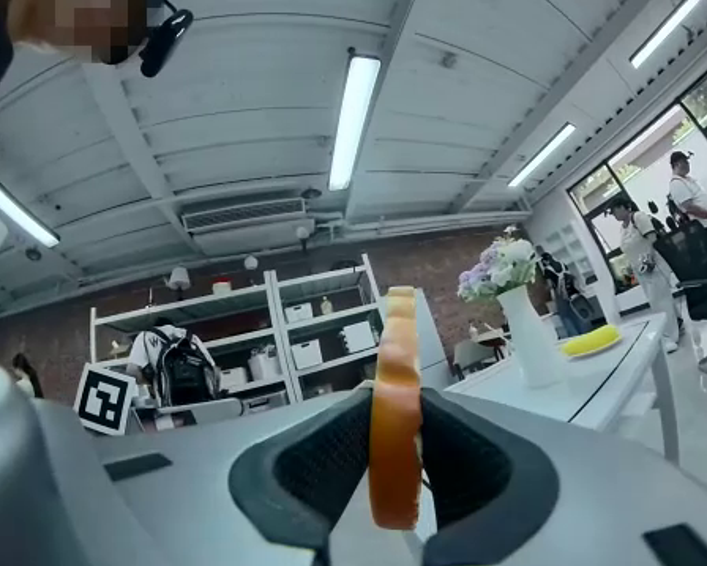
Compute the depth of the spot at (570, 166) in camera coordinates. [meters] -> 2.737m.
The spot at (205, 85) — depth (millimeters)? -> 1309mm.
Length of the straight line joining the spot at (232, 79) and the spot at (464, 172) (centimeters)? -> 290.5cm.
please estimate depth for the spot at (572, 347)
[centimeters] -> 47.6cm.
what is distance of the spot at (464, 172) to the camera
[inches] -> 114.1in.
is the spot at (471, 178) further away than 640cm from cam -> No.
